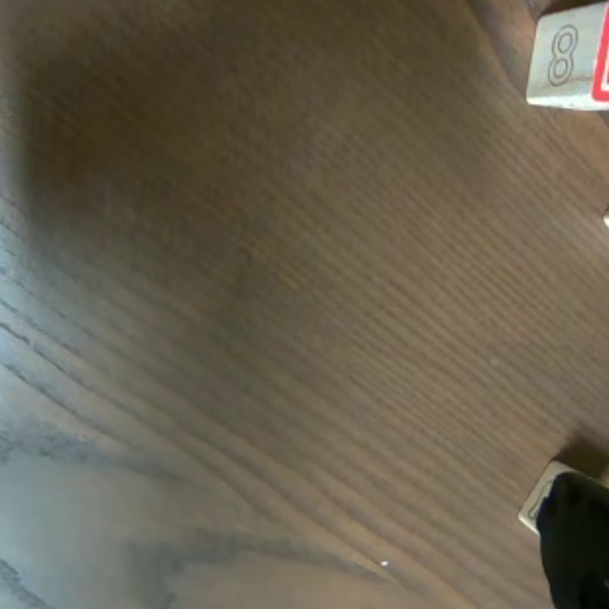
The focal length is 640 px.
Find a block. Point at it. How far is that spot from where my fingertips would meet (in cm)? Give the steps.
Where the fingertips would meet: pixel (220, 512), depth ~ 9.5 cm
Block: pixel (606, 44), depth ~ 19.9 cm
Forward = object depth - fingertip depth = 19.9 - 9.5 = 10.4 cm
Right of the fingertips ~ 12.0 cm
Down from the fingertips ~ -10.9 cm
Straight-line distance = sqrt(forward**2 + right**2 + down**2) = sqrt(10.4**2 + 12.0**2 + (-10.9)**2) = 19.3 cm
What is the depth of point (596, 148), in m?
0.242
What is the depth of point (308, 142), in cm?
21.2
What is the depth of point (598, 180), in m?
0.246
